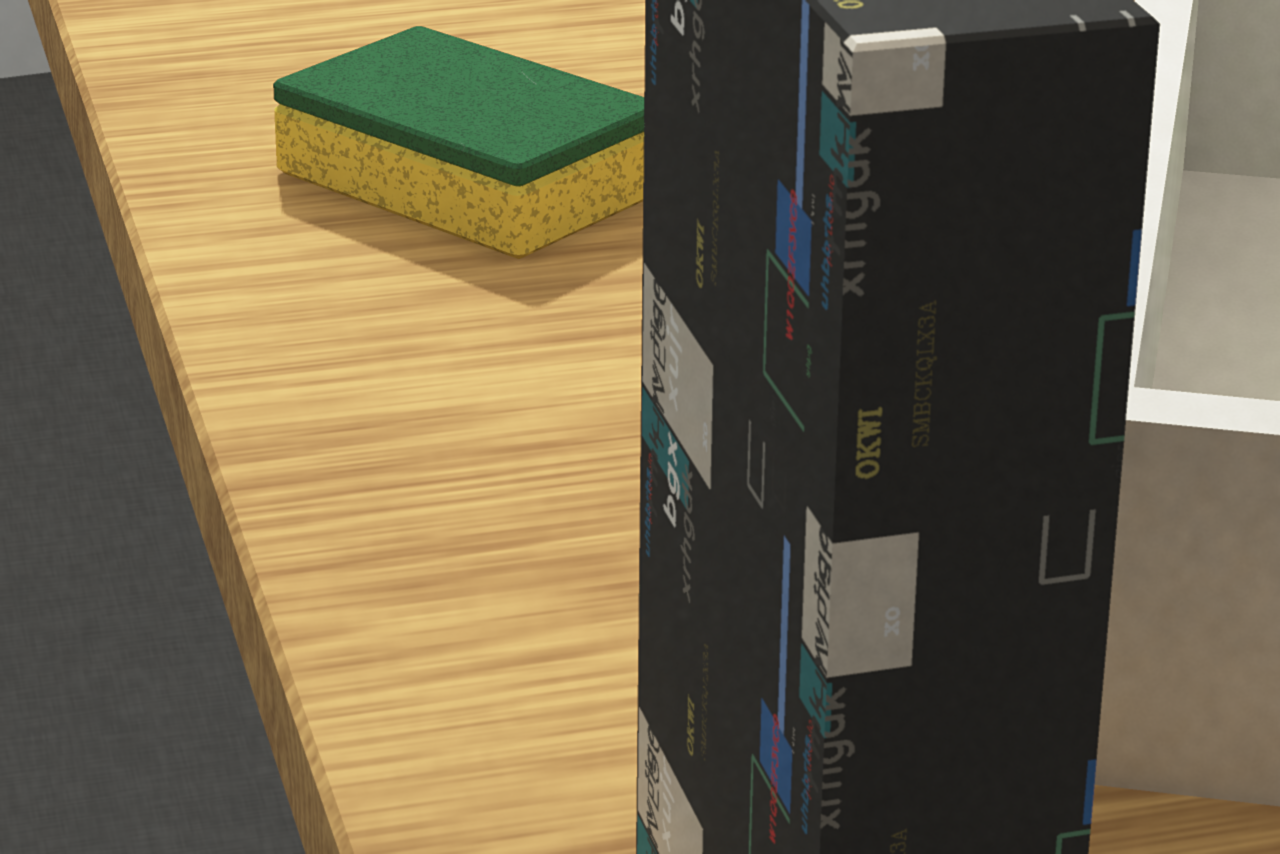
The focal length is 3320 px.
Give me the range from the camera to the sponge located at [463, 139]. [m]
0.810 meters

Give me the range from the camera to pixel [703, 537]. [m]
0.504 meters

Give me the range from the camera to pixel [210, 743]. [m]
2.174 meters

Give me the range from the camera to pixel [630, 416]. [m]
0.735 meters

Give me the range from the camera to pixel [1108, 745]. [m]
0.602 meters

